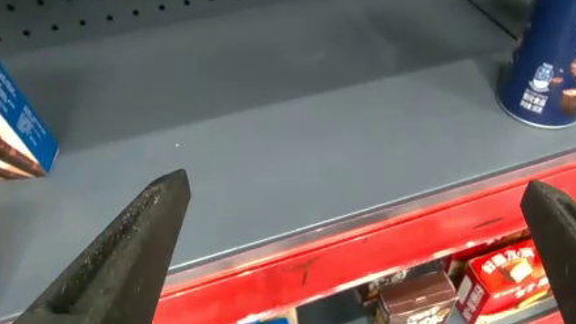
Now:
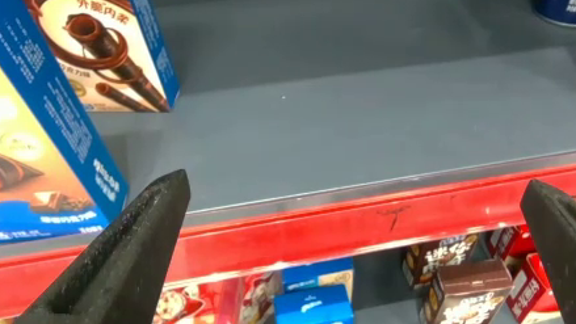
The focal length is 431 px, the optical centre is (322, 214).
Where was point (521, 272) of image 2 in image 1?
[466, 278]
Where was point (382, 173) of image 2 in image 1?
[285, 224]
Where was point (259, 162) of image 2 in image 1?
hidden
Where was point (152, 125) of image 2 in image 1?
[28, 194]
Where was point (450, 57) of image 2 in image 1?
[355, 80]
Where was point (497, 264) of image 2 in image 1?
[439, 276]
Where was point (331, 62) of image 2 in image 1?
[228, 98]
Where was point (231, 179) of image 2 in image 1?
hidden
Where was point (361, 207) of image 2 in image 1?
[263, 267]
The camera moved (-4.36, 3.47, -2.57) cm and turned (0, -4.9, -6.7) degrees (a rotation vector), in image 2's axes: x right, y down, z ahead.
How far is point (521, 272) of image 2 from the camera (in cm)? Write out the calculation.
In image 1: (466, 278)
Lens distortion: small
Corrected for the turn = (466, 278) rotated by (0, 4.9, 6.7) degrees = (499, 299)
Disparity in y = 299 - 272 = 27 px
Pixels from centre = 299 - 214 = 85 px
Depth = (focal length * move down - pixels from centre * move ahead) / disparity = (431 * 3.47 - 85 * (-2.57)) / 27 = (1495.57 - (-218.45)) / 27 = 1714.02 / 27 = 63.5 cm
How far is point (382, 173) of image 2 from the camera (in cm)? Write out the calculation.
In image 1: (285, 224)
Lens distortion: small
Corrected for the turn = (285, 224) rotated by (0, 4.9, 6.7) degrees = (321, 222)
Disparity in x = 321 - 382 = -61 px
Pixels from centre = 321 - 322 = -1 px
Depth = (focal length * move right - pixels from centre * move ahead) / disparity = (431 * (-4.36) - (-1) * (-2.57)) / (-61) = (-1879.16 - 2.57) / (-61) = -1881.73 / (-61) = 30.8 cm
